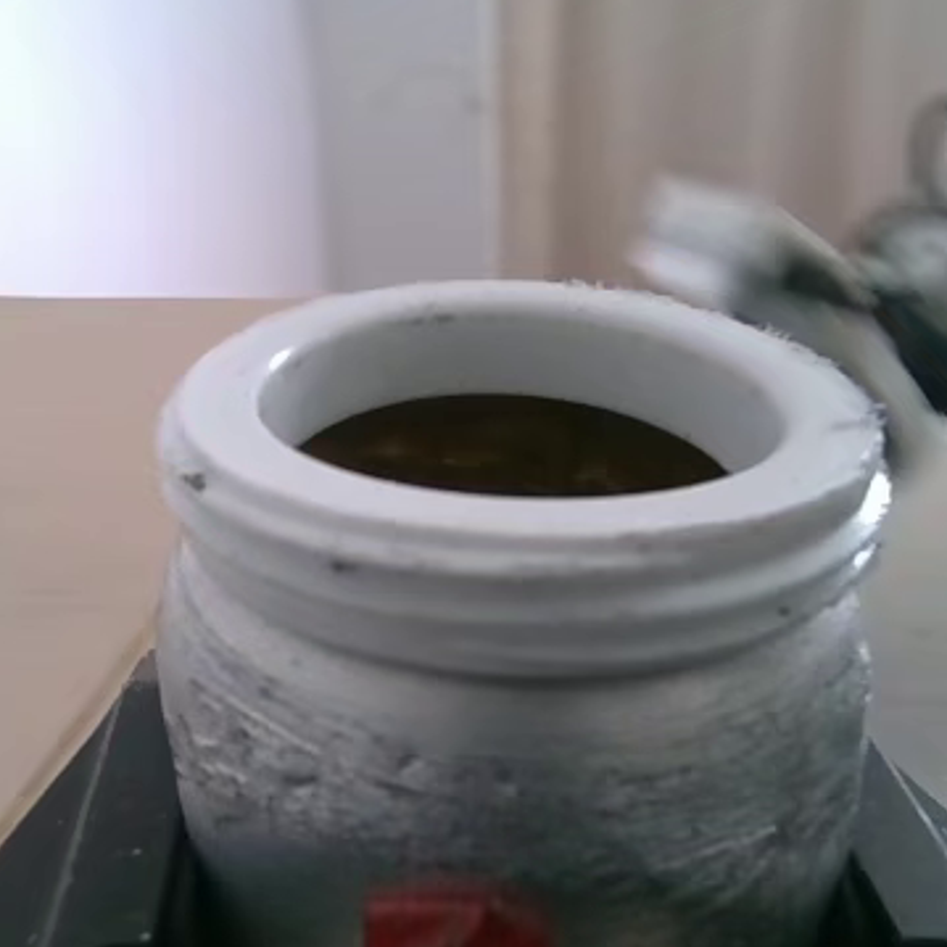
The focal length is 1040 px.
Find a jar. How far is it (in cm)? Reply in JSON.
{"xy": [584, 705], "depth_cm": 5.3}
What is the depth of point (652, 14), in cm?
93.5
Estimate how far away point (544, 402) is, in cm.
7.2
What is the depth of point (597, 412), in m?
0.07
